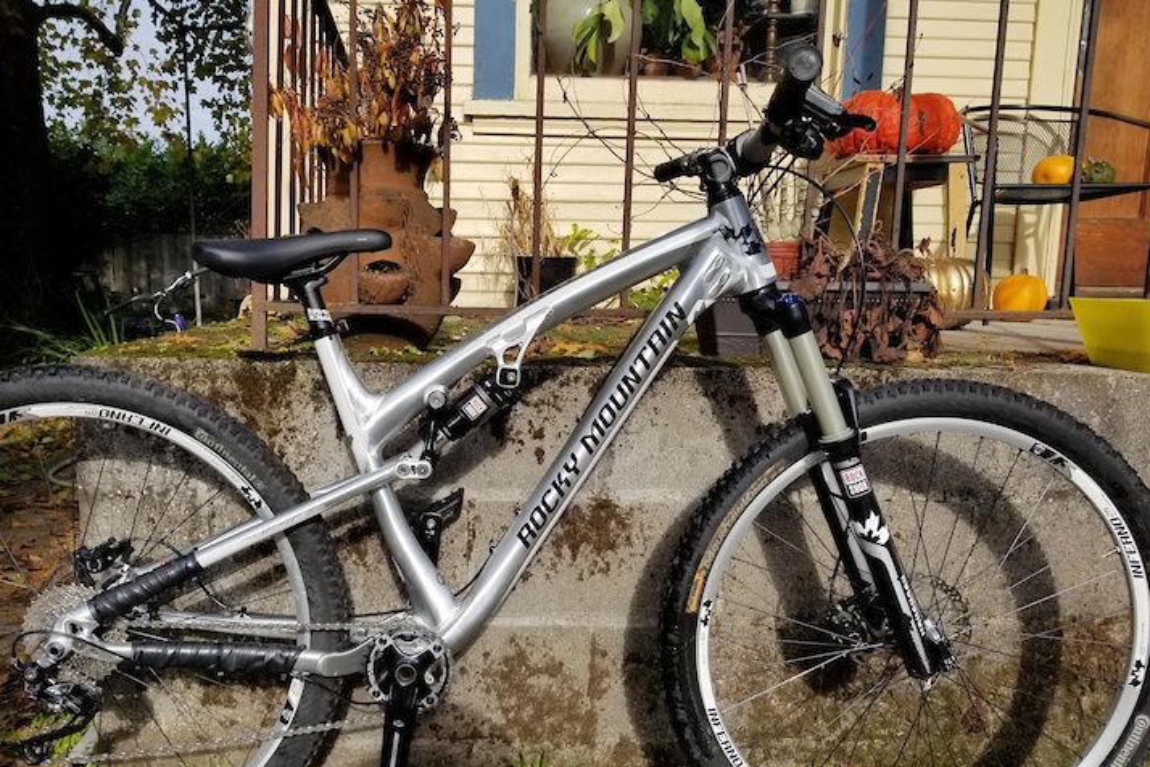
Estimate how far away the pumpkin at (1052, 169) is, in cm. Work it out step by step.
Edges: (1032, 169), (1074, 169)
Real span ≈ 14.2 cm
Apparent span = 1074 - 1032 = 42 px
Focal length ≈ 970 px
Distance = focal length · real span / apparent span = 970 · 14.2 / 42 = 328.0 cm
